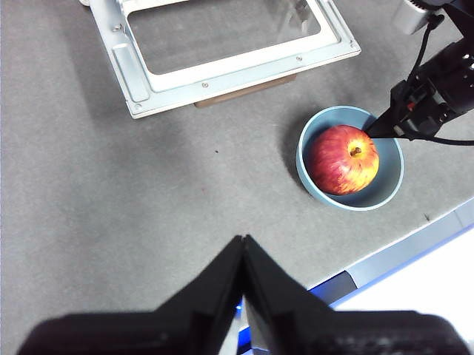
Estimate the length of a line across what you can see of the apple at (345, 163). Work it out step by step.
Real span ≈ 7.3 cm
Endpoints: (318, 136), (367, 185)
Span in pixels = √((367 − 318)² + (185 − 136)²) = 69 px
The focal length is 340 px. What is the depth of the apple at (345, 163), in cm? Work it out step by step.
Distance from the camera = focal length × real span ÷ span in pixels = 340 × 7.3 ÷ 69 = 36.0 cm
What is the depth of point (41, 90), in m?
0.377
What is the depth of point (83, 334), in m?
0.053
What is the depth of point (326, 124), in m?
0.390
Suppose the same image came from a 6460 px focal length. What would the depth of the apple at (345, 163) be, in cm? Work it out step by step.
Distance from the camera = focal length × real span ÷ span in pixels = 6460 × 7.3 ÷ 69 = 683.4 cm
